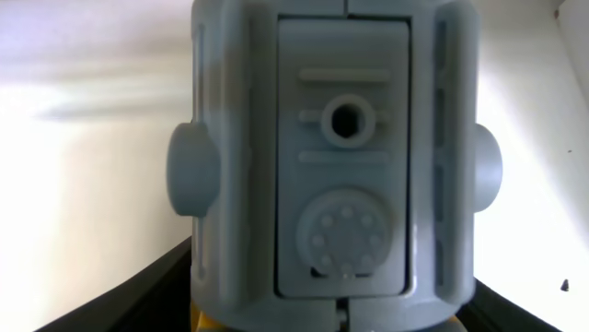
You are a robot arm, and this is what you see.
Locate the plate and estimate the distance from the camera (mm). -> I can't tell, because I don't see any plate.
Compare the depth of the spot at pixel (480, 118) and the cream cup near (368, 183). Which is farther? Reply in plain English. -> I'd need a view that shows the cream cup, and this one doesn't.
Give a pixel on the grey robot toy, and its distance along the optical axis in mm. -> (336, 158), 57 mm
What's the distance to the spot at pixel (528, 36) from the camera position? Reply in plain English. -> The range from the camera to the spot at pixel (528, 36) is 141 mm.
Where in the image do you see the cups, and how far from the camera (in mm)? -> I can't see the cups here.
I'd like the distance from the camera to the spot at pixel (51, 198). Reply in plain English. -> The spot at pixel (51, 198) lies at roughly 128 mm from the camera.
